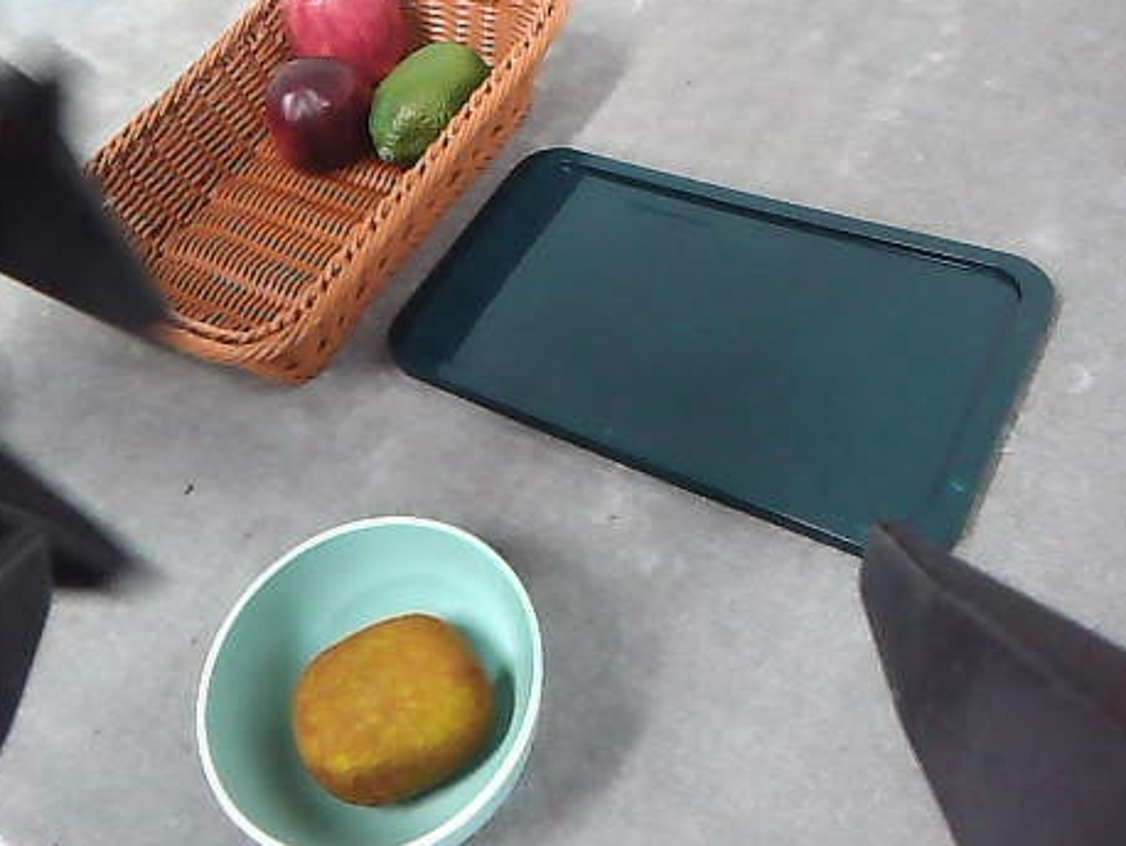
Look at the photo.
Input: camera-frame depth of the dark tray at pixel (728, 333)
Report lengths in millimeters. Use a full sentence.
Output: The range from the camera to the dark tray at pixel (728, 333) is 502 millimeters.
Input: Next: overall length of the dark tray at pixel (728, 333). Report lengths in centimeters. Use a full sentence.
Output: The length of the dark tray at pixel (728, 333) is about 27.1 centimeters.
